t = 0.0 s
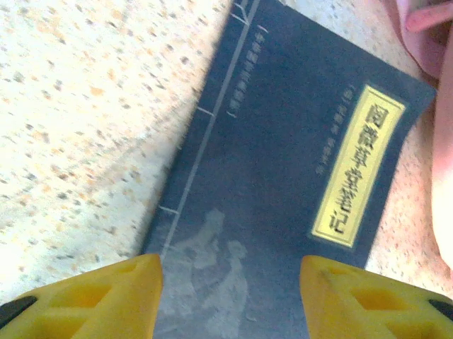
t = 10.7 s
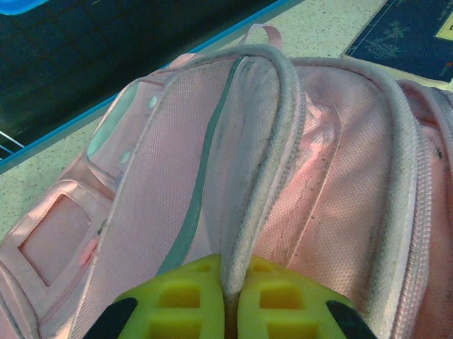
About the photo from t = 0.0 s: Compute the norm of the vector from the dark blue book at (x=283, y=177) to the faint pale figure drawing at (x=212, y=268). 6.0 cm
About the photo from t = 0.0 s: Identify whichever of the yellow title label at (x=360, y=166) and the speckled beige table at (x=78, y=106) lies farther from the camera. the yellow title label
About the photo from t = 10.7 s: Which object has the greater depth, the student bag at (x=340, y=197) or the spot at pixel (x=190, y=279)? the student bag at (x=340, y=197)
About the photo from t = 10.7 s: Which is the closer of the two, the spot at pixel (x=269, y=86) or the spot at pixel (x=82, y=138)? the spot at pixel (x=269, y=86)
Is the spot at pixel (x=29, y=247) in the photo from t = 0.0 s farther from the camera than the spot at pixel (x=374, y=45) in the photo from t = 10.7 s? no
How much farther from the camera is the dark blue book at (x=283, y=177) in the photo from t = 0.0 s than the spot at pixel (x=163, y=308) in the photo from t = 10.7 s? 8.8 cm
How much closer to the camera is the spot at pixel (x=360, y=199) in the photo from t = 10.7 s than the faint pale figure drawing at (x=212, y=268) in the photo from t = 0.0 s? 4.3 cm
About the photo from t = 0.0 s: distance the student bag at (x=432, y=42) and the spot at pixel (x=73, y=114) 23.6 cm
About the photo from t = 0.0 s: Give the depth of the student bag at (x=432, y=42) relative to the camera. 19.5 cm
